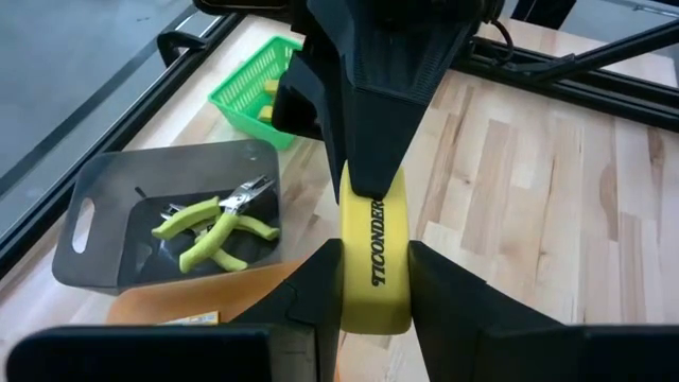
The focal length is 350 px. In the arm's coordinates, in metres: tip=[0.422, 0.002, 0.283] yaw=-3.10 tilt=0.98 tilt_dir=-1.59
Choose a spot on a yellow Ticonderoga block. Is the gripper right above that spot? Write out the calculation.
Yellow Ticonderoga block: at (373, 249)
Spot straight below the gripper: (374, 255)
Offset right in the image ≈ -0.002 m
Offset up in the image ≈ -0.005 m
Image right, in the arm's axes = (cos(yaw), sin(yaw)) = (cos(-3.10), sin(-3.10)) = (-0.999, -0.042)
Image up, in the arm's axes = (-sin(yaw), cos(yaw)) = (0.042, -0.999)
Move = offset right × image right + offset up × image up = -0.002 × (-0.999, -0.042) + (-0.005) × (0.042, -0.999) = (0.002, 0.005) m
Target = tip + move = (0.422, 0.002) + (0.002, 0.005) = (0.424, 0.007) m
Distance to move = √(0.002² + 0.005²) = 0.005 m
Lined up (within 0.02 m)? 0.005 < 0.02, so yes
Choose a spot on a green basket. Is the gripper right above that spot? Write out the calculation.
Green basket: at (249, 86)
Spot straight below the gripper: (374, 255)
Offset right in the image ≈ -0.122 m
Offset up in the image ≈ 0.349 m
Image right, in the arm's axes = (cos(yaw), sin(yaw)) = (cos(-3.10), sin(-3.10)) = (-0.999, -0.042)
Image up, in the arm's axes = (-sin(yaw), cos(yaw)) = (0.042, -0.999)
Move = offset right × image right + offset up × image up = -0.122 × (-0.999, -0.042) + 0.349 × (0.042, -0.999) = (0.137, -0.344) m
Target = tip + move = (0.422, 0.002) + (0.137, -0.344) = (0.559, -0.342) m
Distance to move = √(0.137² + (-0.344)²) = 0.370 m
Lined up (within 0.02 m)? 0.370 ≥ 0.02, so no
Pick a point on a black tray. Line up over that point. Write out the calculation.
Black tray: at (106, 239)
Spot straight below the gripper: (374, 255)
Offset right in the image ≈ -0.238 m
Offset up in the image ≈ 0.123 m
Image right, in the arm's axes = (cos(yaw), sin(yaw)) = (cos(-3.10), sin(-3.10)) = (-0.999, -0.042)
Image up, in the arm's axes = (-sin(yaw), cos(yaw)) = (0.042, -0.999)
Move = offset right × image right + offset up × image up = -0.238 × (-0.999, -0.042) + 0.123 × (0.042, -0.999) = (0.243, -0.113) m
Target = tip + move = (0.422, 0.002) + (0.243, -0.113) = (0.665, -0.111) m
Distance to move = √(0.243² + (-0.113)²) = 0.268 m
Lined up before the move (within 0.02 m)? 0.268 ≥ 0.02, so no
